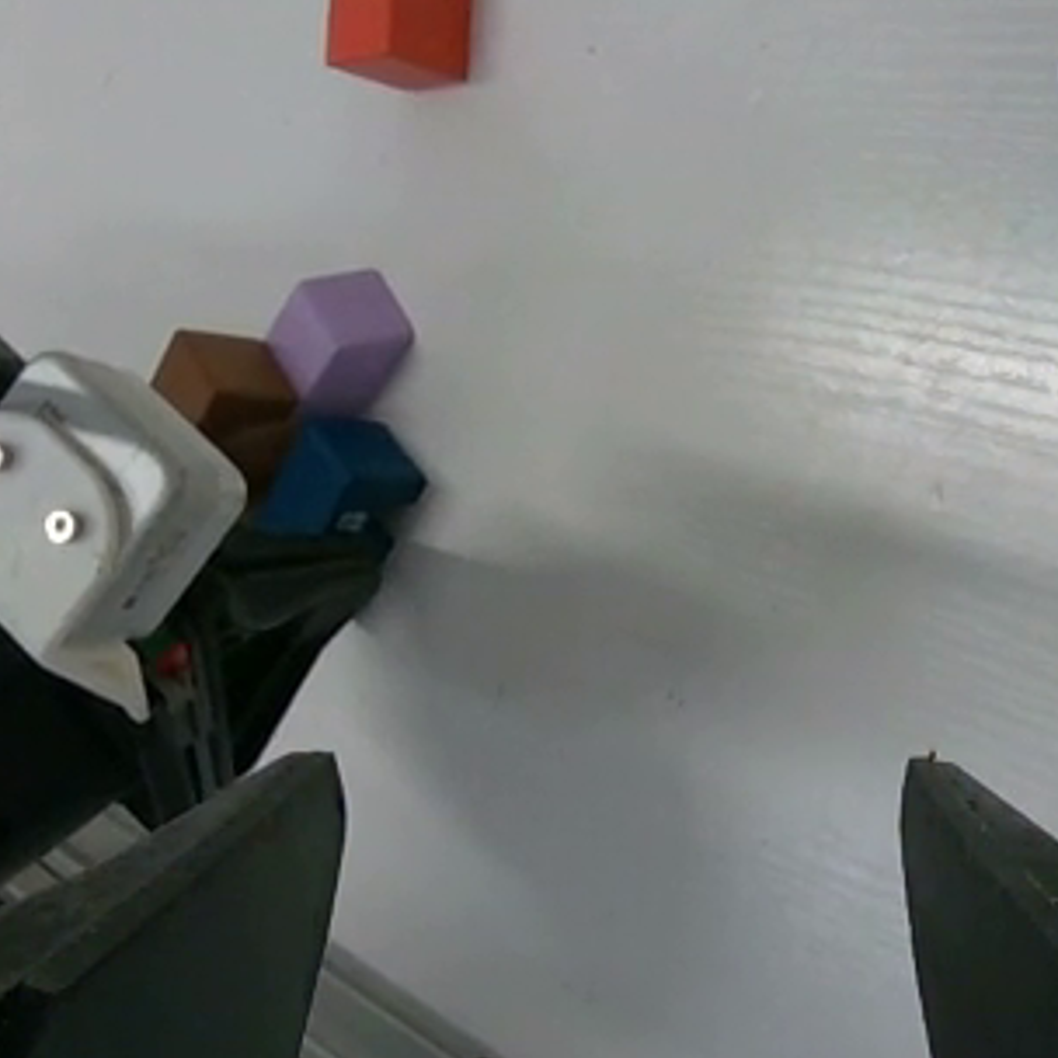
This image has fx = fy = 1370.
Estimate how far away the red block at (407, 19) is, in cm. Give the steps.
Real size ≈ 4.0 cm
Opposite edges: (329, 13), (471, 24)
Size in pixels = √((471 - 329)² + (24 - 13)²) = 142 px
Distance = focal length · real size / size in pixels = 1370 · 4.0 / 142 = 38.6 cm
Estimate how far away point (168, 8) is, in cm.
49.6
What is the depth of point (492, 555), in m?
0.40
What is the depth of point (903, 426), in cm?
31.5
